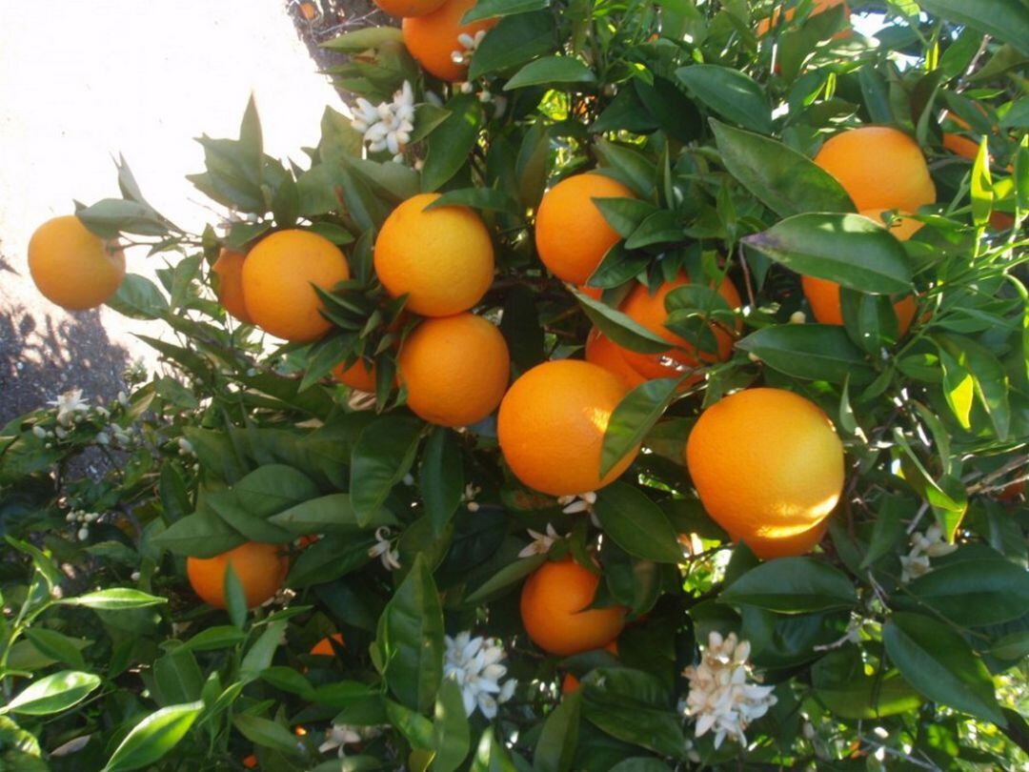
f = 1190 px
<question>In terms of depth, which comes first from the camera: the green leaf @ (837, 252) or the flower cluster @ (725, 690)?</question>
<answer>The green leaf, by the look of it.</answer>
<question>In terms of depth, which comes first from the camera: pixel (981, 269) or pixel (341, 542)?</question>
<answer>Pixel (981, 269), by the look of it.</answer>
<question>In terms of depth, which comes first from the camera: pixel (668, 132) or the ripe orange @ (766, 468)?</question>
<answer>The ripe orange @ (766, 468), by the look of it.</answer>
